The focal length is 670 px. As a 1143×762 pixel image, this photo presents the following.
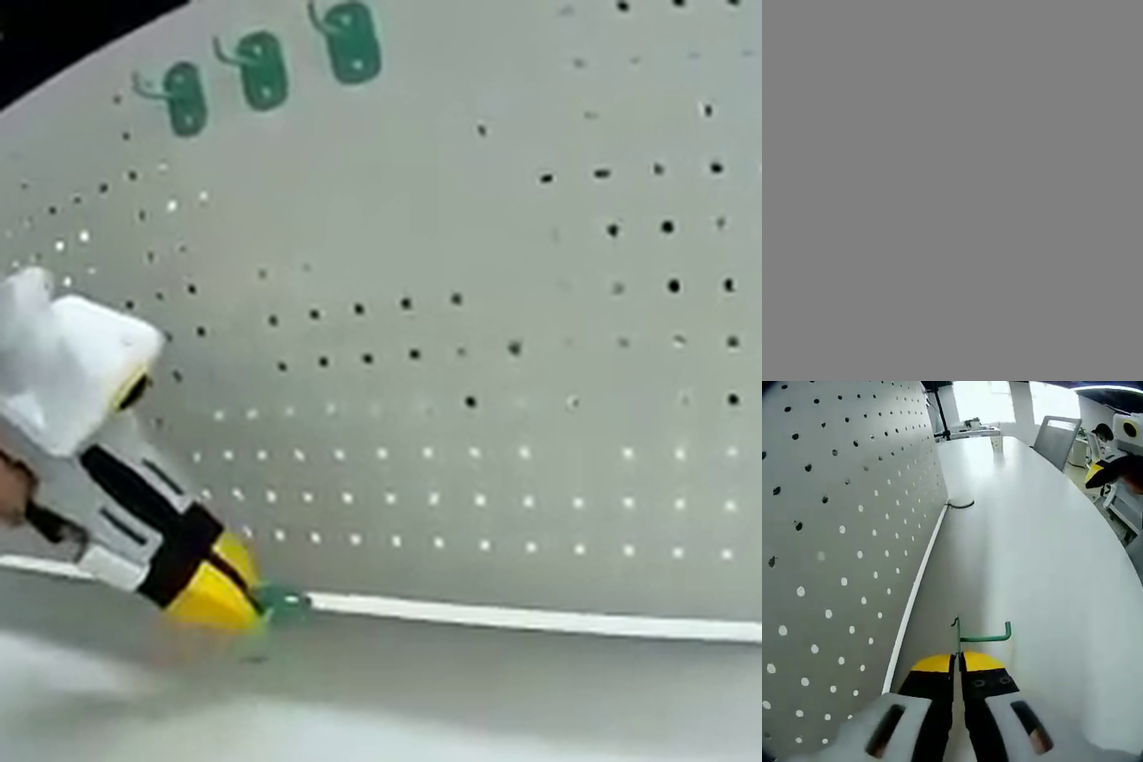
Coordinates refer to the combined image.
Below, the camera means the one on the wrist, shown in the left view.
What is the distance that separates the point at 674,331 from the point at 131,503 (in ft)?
0.88

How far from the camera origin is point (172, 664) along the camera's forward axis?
1.159ft

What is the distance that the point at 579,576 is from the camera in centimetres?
33.1

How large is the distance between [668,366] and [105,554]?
27.0cm

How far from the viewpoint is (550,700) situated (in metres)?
0.29

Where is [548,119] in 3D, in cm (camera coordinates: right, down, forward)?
(7.7, -12.1, 28.5)

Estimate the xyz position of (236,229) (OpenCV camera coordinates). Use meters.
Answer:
(-0.077, -0.085, 0.359)

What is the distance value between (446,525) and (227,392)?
148 millimetres

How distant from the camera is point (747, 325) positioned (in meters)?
0.27

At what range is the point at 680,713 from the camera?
0.26m

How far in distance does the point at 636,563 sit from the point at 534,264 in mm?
155

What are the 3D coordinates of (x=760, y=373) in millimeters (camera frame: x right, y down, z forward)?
(174, -11, 274)

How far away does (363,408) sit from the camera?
0.36m

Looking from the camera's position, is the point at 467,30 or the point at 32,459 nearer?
the point at 32,459

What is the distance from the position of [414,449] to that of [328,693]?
135 millimetres

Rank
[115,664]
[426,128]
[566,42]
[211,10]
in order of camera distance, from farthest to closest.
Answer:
1. [115,664]
2. [211,10]
3. [426,128]
4. [566,42]

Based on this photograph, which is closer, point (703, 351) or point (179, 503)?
point (703, 351)

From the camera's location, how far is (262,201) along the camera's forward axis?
350 millimetres

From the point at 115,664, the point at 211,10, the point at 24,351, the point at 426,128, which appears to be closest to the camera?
the point at 24,351

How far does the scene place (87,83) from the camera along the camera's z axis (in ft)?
1.21

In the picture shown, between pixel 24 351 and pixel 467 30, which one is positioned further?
pixel 467 30

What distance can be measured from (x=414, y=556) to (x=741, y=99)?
29.3 centimetres

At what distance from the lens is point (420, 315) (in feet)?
1.09
